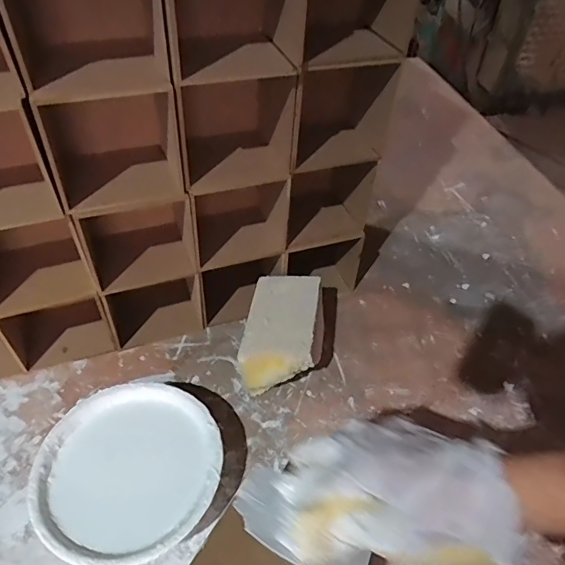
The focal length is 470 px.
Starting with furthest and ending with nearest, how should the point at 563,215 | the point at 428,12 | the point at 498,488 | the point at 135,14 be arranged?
the point at 428,12, the point at 563,215, the point at 135,14, the point at 498,488

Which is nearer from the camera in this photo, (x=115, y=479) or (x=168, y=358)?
(x=115, y=479)

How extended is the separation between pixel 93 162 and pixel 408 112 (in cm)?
72.1

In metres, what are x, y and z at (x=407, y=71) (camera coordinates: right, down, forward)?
(0.281, -0.474, 1.065)

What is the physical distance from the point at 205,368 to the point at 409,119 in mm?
702

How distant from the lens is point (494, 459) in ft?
1.014

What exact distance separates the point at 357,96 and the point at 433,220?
314mm

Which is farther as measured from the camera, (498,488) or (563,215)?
(563,215)

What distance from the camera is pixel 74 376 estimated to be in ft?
1.898

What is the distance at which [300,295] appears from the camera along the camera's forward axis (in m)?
0.569

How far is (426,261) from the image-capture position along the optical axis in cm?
73.2

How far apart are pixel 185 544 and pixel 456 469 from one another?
283mm

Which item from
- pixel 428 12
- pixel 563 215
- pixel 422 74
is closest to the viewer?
pixel 563 215

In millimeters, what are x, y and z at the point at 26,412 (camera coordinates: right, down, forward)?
(-294, 149, 544)

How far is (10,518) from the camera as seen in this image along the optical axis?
0.464m

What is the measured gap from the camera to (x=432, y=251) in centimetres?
74.6

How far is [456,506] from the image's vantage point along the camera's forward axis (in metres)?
0.293

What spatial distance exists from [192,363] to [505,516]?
40.3 cm

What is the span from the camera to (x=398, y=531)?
303 mm

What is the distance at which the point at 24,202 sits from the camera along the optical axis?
17.69 inches

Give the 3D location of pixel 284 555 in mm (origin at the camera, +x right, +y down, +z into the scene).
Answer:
(2, 193, 334)

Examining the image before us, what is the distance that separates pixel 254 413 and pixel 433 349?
0.821 ft

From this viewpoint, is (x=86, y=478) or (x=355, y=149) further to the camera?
(x=355, y=149)
